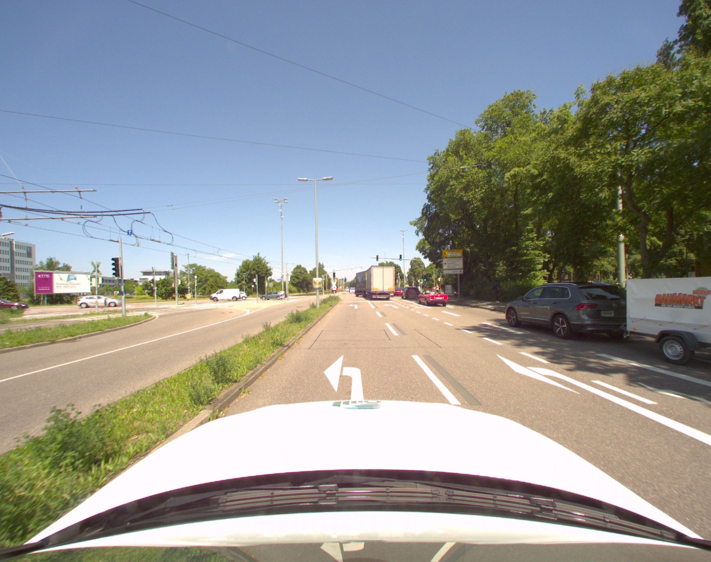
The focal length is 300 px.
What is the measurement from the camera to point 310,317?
1308 centimetres

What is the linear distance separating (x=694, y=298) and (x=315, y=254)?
56.0 feet

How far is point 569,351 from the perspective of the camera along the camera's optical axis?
274 inches

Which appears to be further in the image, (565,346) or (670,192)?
(670,192)

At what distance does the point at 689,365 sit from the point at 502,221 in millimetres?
22233

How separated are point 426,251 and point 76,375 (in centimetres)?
3657

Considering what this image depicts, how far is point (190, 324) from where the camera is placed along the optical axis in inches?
565

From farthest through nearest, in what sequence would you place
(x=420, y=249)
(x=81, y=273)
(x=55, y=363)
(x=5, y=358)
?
(x=81, y=273), (x=420, y=249), (x=5, y=358), (x=55, y=363)

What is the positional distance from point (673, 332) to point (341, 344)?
6.97 m

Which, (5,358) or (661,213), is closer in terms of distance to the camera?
(5,358)

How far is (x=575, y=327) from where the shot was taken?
8244 millimetres

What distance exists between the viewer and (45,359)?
7476mm

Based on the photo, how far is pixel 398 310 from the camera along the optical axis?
64.4 feet

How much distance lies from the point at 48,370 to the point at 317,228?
50.5 ft

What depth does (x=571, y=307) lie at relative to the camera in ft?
27.4

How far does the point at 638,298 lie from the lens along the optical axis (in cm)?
677

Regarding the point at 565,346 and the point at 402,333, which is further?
the point at 402,333

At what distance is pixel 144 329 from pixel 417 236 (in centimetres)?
2552

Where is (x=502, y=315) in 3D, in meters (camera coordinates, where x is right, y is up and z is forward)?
(7.79, -1.80, 15.96)

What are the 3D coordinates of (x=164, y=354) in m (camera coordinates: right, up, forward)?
(-4.77, -1.82, 7.44)

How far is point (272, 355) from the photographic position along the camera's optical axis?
6.38 m

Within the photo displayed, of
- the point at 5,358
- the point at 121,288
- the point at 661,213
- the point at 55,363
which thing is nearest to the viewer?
the point at 55,363

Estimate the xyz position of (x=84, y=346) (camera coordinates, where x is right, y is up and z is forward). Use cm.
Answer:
(-836, -201, 916)
